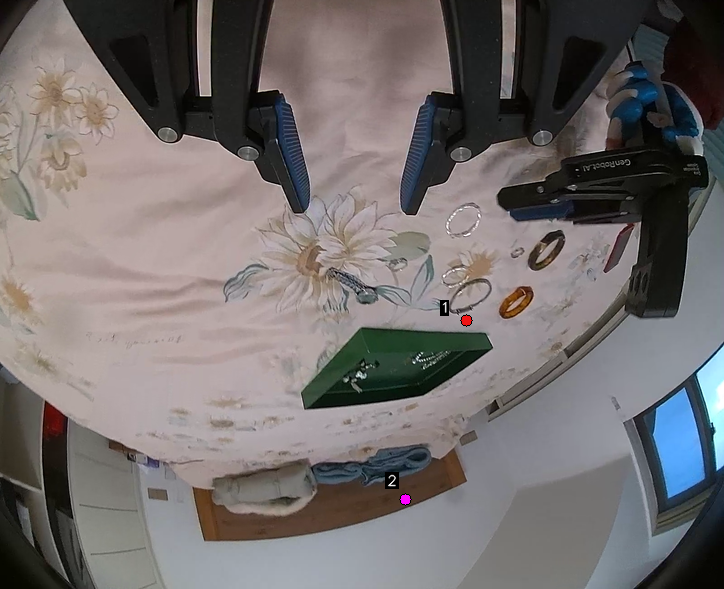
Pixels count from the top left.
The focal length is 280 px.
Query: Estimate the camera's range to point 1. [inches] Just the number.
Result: 16.7
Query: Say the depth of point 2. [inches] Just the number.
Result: 57.0
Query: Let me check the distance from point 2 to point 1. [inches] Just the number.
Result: 69.6
